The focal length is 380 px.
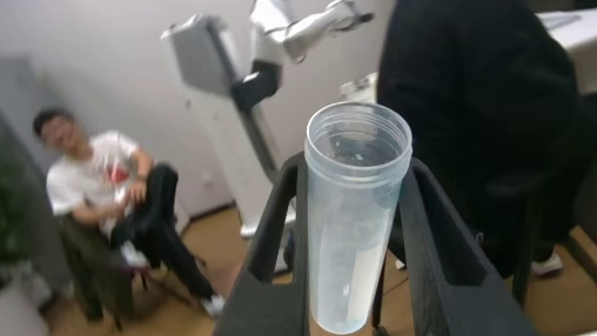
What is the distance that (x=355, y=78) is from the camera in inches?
118.97

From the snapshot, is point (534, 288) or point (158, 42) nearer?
point (534, 288)

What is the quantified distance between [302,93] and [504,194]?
99.30 inches

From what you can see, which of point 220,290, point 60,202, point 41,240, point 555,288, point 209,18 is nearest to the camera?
point 555,288

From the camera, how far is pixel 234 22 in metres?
2.998

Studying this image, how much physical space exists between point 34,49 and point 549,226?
3755 mm

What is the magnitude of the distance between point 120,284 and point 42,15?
92.80 inches

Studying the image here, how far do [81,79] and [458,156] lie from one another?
332.9cm

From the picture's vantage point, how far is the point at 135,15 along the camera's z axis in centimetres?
305.0

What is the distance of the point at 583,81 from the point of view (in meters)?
1.308

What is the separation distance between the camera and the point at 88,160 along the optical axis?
2.008 metres

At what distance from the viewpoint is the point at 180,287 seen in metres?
2.367

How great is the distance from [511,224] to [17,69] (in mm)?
3499

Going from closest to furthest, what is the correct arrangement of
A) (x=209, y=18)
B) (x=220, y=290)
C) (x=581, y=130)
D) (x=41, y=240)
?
(x=581, y=130) → (x=209, y=18) → (x=220, y=290) → (x=41, y=240)

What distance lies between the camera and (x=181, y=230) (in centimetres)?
336.1

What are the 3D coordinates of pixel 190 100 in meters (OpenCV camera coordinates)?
(-0.495, -0.312, 1.802)

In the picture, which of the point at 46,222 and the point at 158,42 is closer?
the point at 46,222

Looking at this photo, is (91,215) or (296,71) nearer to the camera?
(91,215)

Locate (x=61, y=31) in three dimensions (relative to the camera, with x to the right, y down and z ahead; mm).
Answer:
(-1871, -1083, 3131)

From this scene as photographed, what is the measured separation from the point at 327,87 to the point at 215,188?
132.8 centimetres

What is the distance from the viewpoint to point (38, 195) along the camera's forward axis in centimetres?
277.8

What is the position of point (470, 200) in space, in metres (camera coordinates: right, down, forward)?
(0.346, 0.065, 0.741)

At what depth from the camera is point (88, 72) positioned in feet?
10.514
